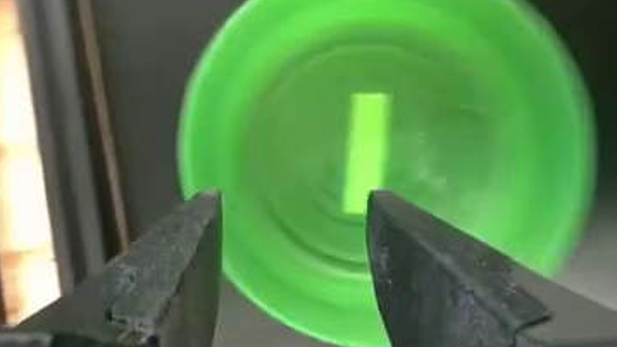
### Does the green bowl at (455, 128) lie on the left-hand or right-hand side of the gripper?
From what I can see, right.

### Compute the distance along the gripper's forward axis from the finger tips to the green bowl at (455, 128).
It's 9.3 cm.

